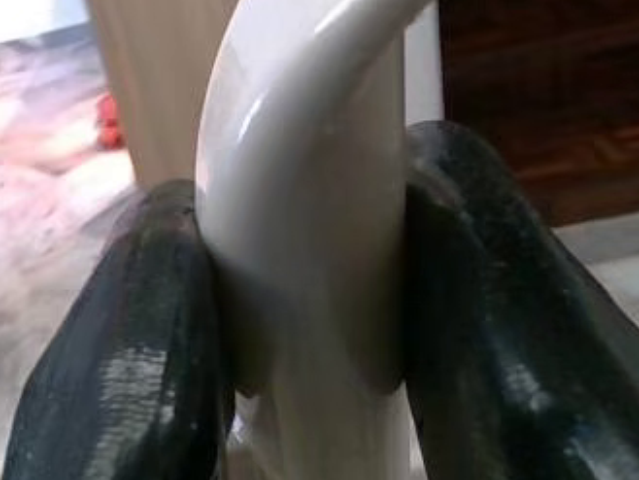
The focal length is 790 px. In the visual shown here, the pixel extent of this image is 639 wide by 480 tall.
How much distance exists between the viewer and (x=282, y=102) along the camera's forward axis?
6.5cm

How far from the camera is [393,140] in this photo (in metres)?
0.068

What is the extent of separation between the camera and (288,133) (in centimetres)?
6.5

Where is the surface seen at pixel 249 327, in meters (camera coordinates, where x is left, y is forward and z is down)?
(0.007, 0.080, 0.009)

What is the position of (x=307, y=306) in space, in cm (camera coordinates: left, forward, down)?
(0.1, 7.5, 0.6)

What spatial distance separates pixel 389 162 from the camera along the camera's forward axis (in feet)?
0.226

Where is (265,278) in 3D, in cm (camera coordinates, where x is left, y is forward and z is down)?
(0.5, 7.4, 0.4)

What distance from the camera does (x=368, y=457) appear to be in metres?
0.097

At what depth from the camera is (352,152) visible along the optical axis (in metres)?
0.066

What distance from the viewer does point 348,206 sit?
0.068 metres

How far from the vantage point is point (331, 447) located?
0.303 ft

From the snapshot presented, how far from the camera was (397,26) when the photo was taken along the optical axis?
0.201ft

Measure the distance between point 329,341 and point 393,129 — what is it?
0.022 metres
